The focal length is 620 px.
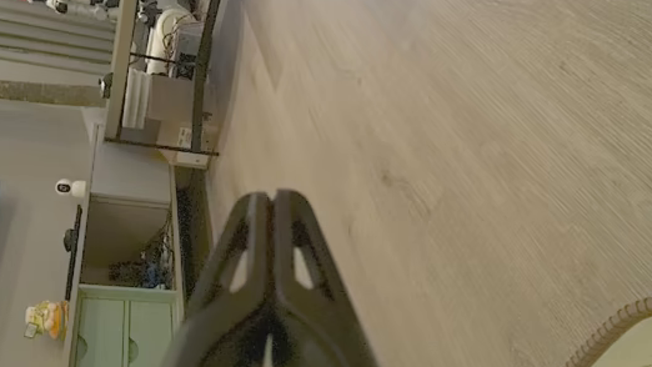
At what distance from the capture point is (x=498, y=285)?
81.4 centimetres

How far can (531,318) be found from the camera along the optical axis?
757 mm

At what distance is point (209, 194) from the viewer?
268.9cm

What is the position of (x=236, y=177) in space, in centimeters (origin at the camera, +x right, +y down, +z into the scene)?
(-31.1, -1.7, 218.0)

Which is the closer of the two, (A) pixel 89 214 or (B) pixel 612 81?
(B) pixel 612 81

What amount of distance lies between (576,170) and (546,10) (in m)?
0.20

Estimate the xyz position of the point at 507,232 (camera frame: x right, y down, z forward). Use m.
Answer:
(0.221, 0.059, 0.805)

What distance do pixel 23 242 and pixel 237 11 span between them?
1.32 m

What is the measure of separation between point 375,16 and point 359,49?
0.280 feet

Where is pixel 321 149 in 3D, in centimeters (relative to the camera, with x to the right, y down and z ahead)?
(-1.0, -7.7, 143.2)

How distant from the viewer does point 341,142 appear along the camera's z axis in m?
1.33

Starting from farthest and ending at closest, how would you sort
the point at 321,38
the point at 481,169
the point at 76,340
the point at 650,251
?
1. the point at 76,340
2. the point at 321,38
3. the point at 481,169
4. the point at 650,251

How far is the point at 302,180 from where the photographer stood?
152.4 cm

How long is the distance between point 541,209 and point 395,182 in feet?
1.20

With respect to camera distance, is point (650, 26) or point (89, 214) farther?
point (89, 214)

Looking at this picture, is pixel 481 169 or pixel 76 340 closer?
pixel 481 169

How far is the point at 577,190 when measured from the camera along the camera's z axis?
696 millimetres

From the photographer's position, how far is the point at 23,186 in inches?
110.58

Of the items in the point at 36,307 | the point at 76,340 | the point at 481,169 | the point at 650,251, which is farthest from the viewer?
the point at 36,307

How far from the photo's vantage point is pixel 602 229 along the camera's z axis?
0.66 metres

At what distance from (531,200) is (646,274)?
17.4 centimetres

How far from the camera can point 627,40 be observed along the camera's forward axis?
0.64 m

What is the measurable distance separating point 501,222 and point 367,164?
16.32 inches
